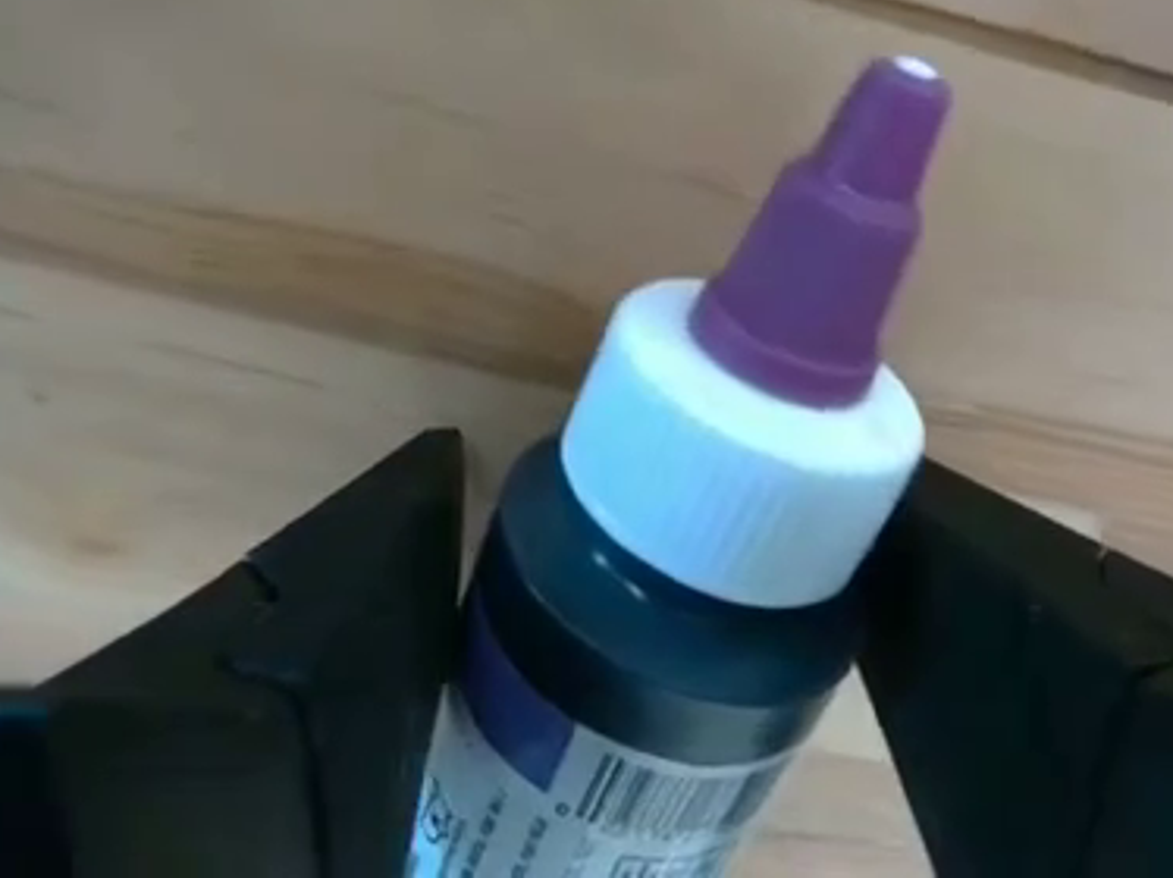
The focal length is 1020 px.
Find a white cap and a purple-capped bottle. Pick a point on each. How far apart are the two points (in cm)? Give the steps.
White cap: at (738, 484), depth ≈ 7.5 cm
Purple-capped bottle: at (660, 616), depth ≈ 8.0 cm
Difference in the image plane ≈ 1.2 cm
Depth difference = 8.0 − 7.5 = 0.5 cm
Straight-line distance = √(difference in the image plane² + depth difference²) = √(1.2² + 0.5²) = 1.3 cm
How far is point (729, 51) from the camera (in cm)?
8.6
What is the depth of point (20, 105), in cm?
8.9
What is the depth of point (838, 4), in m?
0.08
